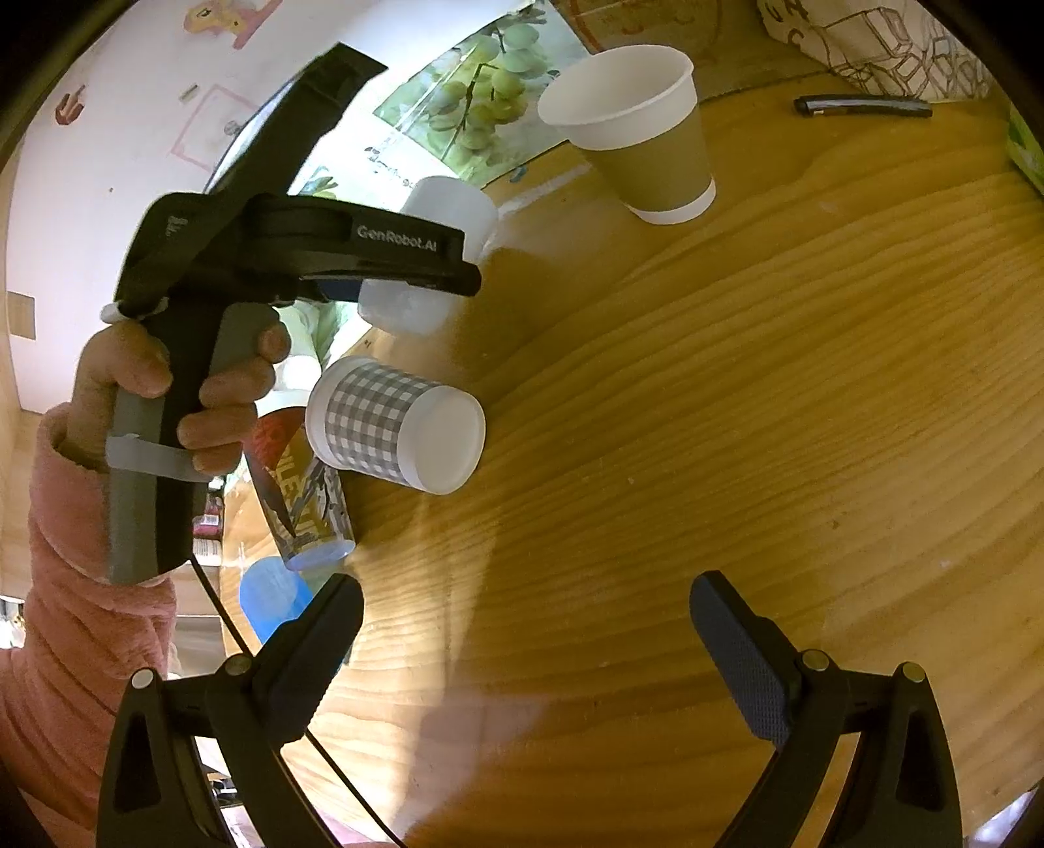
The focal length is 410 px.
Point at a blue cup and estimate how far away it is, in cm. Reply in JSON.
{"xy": [271, 599], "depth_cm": 24.9}
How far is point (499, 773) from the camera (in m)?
0.176
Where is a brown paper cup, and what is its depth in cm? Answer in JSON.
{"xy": [645, 151], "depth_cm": 12.4}
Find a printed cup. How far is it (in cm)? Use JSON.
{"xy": [301, 490], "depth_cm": 23.4}
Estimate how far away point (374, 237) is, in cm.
11.1
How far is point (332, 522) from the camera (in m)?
0.241
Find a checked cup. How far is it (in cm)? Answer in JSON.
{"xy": [391, 424], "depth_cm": 17.7}
